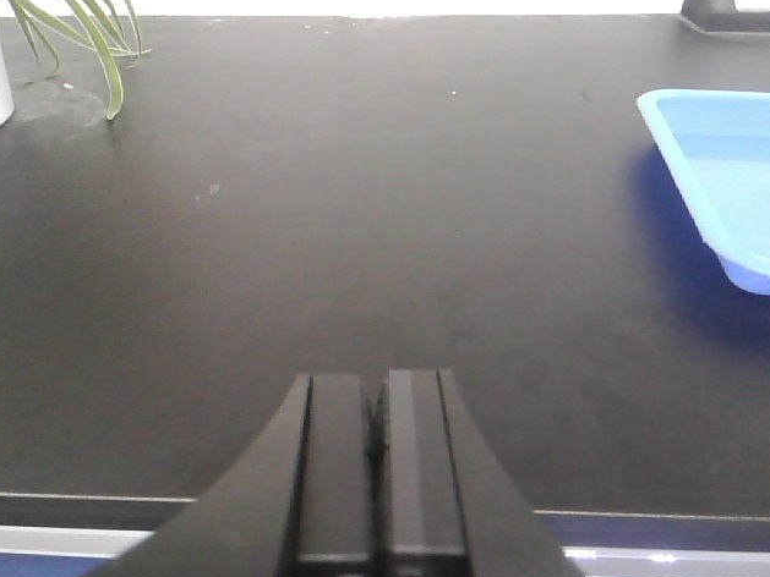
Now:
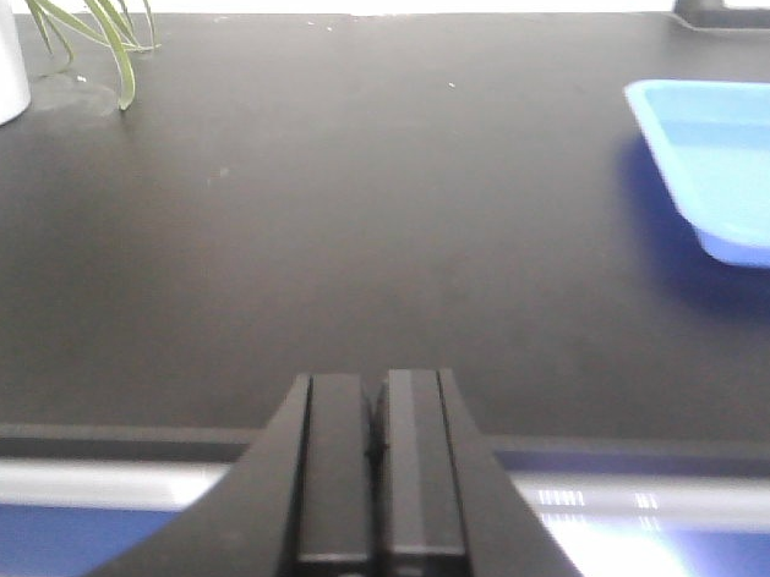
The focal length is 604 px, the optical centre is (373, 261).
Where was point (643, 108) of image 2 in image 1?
[657, 120]
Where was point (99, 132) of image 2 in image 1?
[84, 144]
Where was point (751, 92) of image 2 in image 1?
out of view
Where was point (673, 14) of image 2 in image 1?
[682, 16]
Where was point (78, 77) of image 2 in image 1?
[65, 84]
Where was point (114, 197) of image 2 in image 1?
[97, 216]
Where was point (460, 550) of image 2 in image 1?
on the gripper
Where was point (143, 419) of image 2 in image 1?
[120, 476]
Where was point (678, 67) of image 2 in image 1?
[690, 74]
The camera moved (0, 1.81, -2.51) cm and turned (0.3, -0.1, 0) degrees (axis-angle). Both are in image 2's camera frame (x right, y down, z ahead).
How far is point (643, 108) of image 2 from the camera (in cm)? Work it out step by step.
In image 1: (657, 120)
Lens distortion: small
Corrected for the turn = (657, 120) rotated by (-0.3, 0.1, 0) degrees = (658, 123)
Shift in x = 658 - 643 = 15 px
Pixels from centre = 658 - 373 = 285 px
Depth = (focal length * move right - pixels from centre * move ahead) / shift = (604 * 0 - 285 * (-2.51)) / 15 = (0 - (-715.35)) / 15 = 715.35 / 15 = 47.7 cm
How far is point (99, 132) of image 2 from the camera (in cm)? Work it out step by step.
In image 1: (84, 144)
Lens distortion: small
Corrected for the turn = (84, 144) rotated by (-0.3, 0.1, 0) degrees = (86, 147)
Shift in y = 147 - 132 = 15 px
Pixels from centre = 147 - 261 = -114 px
Depth = (focal length * move down - pixels from centre * move ahead) / shift = (604 * 1.81 - (-114) * (-2.51)) / 15 = (1093.24 - 286.14) / 15 = 807.1 / 15 = 53.8 cm
